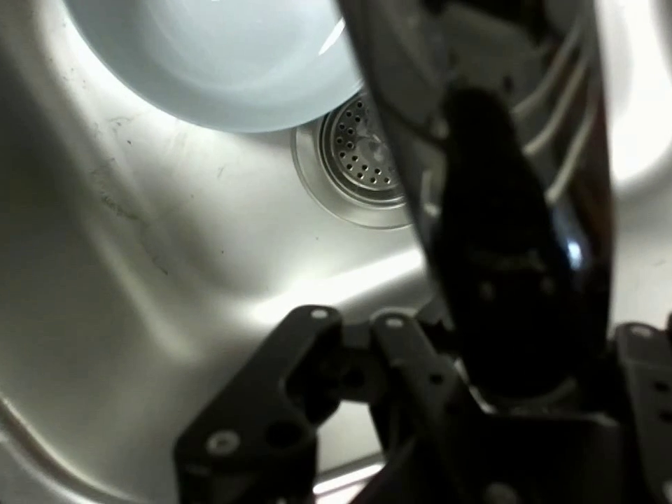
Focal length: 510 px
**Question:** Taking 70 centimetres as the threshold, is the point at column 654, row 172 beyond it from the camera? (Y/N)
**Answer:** N.

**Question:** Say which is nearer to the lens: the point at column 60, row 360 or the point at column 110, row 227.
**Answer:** The point at column 60, row 360.

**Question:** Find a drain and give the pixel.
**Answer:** column 358, row 155

